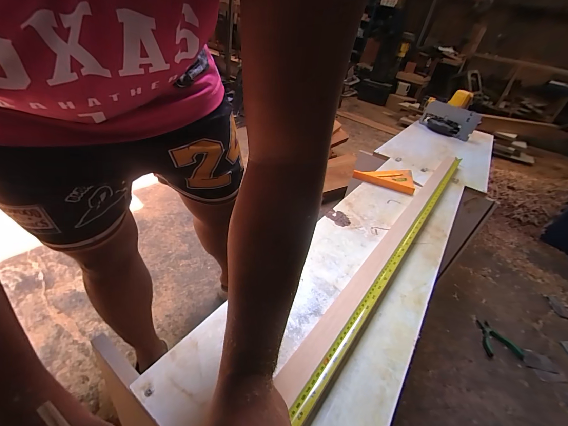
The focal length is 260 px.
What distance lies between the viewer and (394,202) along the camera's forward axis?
72.7 centimetres

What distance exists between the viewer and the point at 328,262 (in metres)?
0.507

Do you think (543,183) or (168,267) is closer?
(168,267)

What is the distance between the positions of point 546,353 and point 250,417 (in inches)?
49.82

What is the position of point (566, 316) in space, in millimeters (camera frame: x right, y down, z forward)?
(1168, 428, 1087)

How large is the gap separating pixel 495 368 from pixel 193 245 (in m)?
1.237

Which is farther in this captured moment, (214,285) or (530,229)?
(530,229)

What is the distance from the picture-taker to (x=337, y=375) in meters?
0.344

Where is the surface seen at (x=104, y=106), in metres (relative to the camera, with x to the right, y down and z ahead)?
(-0.187, -0.111, 0.275)

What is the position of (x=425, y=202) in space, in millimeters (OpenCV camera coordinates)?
(367, -27, 683)

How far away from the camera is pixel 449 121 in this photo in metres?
1.330

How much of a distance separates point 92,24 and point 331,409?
1.421 feet

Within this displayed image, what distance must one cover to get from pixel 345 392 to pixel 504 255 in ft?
4.892

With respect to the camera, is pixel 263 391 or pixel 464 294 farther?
pixel 464 294

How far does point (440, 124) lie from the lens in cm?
134.9

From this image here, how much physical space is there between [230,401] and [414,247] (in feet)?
1.617

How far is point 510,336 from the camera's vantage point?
1049 mm

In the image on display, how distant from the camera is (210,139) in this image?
1.647ft

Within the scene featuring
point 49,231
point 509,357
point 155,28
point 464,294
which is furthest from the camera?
point 464,294

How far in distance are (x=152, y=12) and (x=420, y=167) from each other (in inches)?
37.70

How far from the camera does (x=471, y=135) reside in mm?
1307

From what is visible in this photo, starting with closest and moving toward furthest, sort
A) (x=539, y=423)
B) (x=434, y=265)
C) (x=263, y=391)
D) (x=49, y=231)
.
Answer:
(x=263, y=391), (x=49, y=231), (x=434, y=265), (x=539, y=423)

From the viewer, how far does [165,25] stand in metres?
0.203
